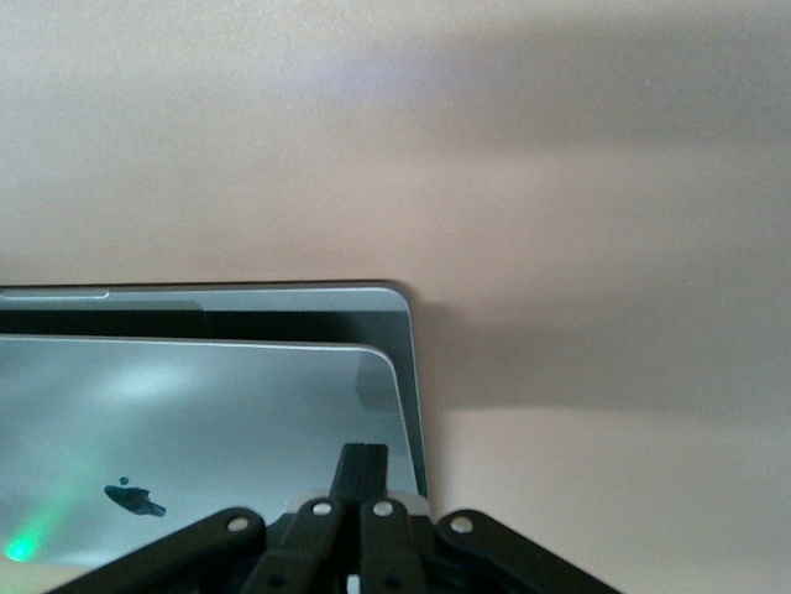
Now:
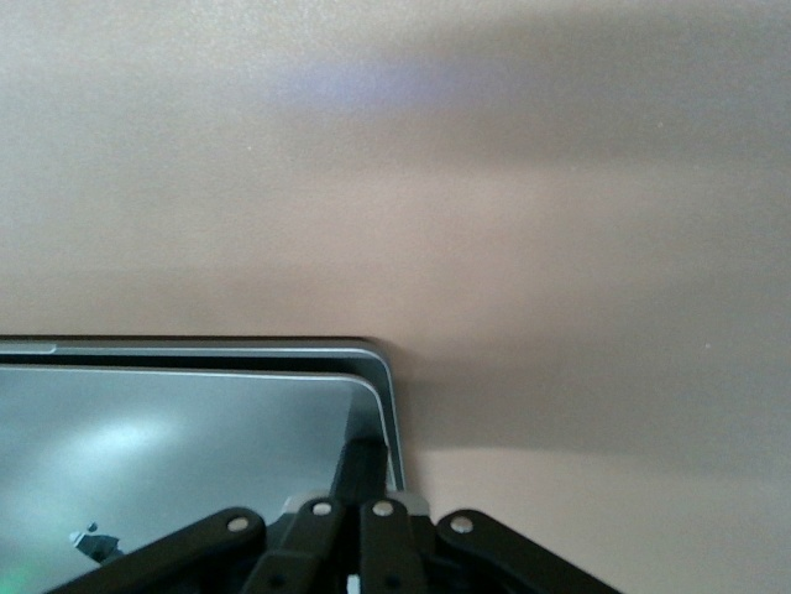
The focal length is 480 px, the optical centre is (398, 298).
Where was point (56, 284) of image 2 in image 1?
[109, 235]
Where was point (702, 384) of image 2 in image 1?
[686, 319]
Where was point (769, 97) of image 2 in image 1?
[740, 56]
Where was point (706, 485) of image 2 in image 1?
[690, 414]
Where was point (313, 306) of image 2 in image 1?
[341, 251]
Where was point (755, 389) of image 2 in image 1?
[732, 322]
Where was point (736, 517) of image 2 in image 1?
[716, 444]
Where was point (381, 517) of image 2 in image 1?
on the gripper
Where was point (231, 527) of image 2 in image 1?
on the gripper
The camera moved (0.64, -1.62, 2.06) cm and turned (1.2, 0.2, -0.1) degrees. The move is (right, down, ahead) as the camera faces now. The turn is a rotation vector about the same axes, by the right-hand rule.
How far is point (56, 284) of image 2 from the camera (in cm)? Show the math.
Match in image 1: (109, 235)
Lens distortion: small
Without the rotation = (109, 235) rotated by (-1.2, -0.2, 0.1) degrees = (108, 245)
Parallax in x = 108 − 56 = 52 px
Pixels from centre = 108 − 398 = -290 px
Depth = (focal length × move right − pixels from centre × move ahead) ÷ parallax = (480 × 0.64 − (-290) × 2.06) ÷ 52 = (307.2 − (-597.4)) ÷ 52 = 904.6 ÷ 52 = 17.4 cm
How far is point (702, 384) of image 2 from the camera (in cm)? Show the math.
Match in image 1: (686, 319)
Lens distortion: small
Without the rotation = (686, 319) rotated by (-1.2, -0.2, 0.1) degrees = (684, 330)
Parallax in y = 330 − 384 = -54 px
Pixels from centre = 330 − 298 = 32 px
Depth = (focal length × move down − pixels from centre × move ahead) ÷ parallax = (480 × (-1.62) − 32 × 2.06) ÷ (-54) = (-777.6 − 65.92) ÷ (-54) = -843.52 ÷ (-54) = 15.6 cm
